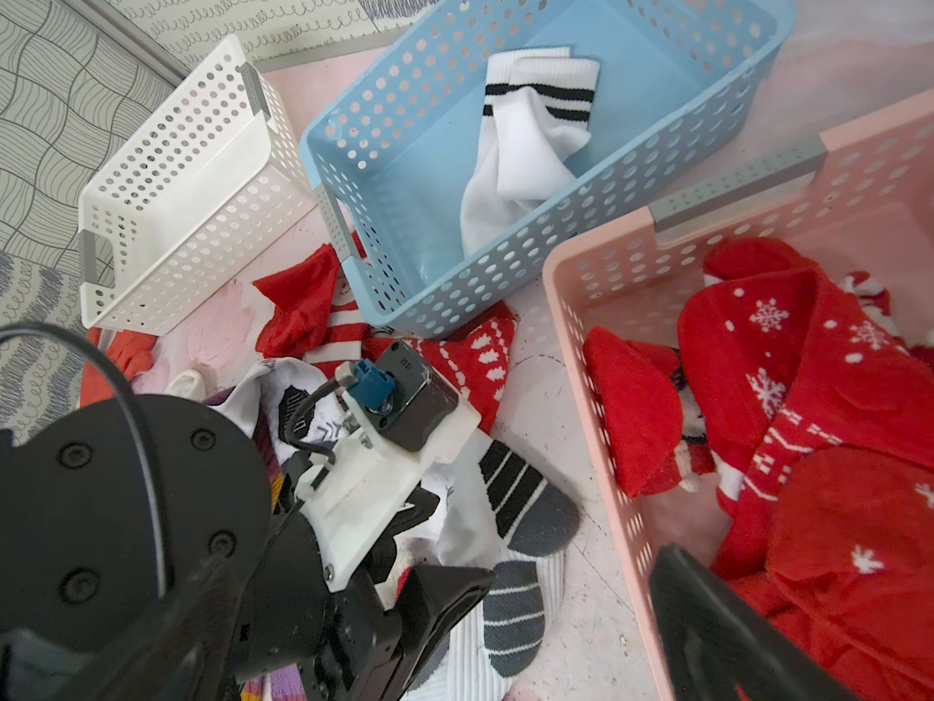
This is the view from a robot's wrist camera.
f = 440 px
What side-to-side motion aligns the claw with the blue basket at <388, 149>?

Roughly 0.05 meters left.

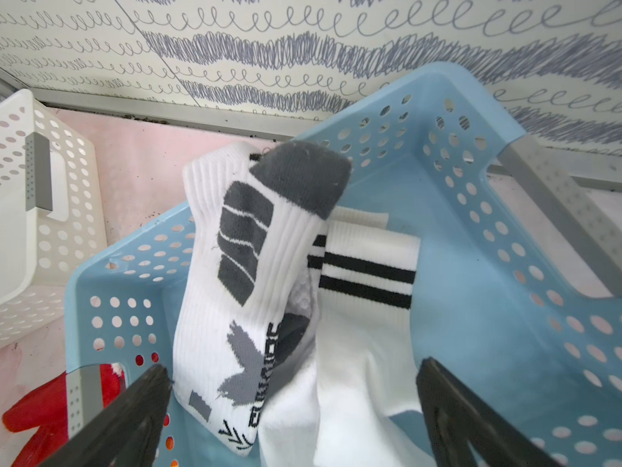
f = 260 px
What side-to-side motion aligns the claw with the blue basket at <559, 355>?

Roughly 0.17 meters right.

